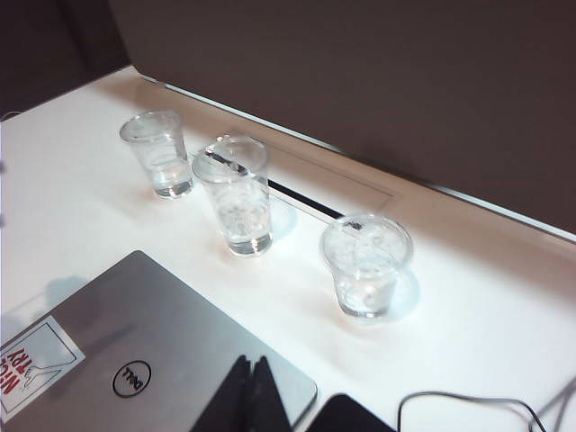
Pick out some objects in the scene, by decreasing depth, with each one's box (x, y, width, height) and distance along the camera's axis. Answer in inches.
clear plastic cup: [120, 110, 73, 89], 23.9 in
clear plastic cup: [193, 135, 79, 121], 19.7 in
silver dell laptop: [0, 251, 317, 181], 18.1 in
clear plastic cup: [320, 213, 93, 106], 16.4 in

